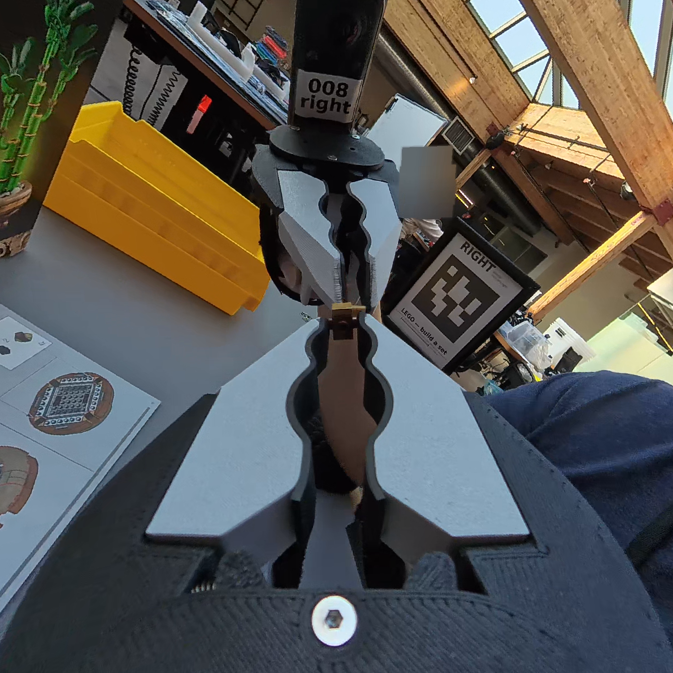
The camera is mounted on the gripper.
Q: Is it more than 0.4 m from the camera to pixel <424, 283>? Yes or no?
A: Yes
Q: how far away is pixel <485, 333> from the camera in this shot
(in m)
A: The camera is 0.874 m from pixel <485, 333>.
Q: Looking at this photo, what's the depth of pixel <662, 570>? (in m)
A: It's 0.260 m away.
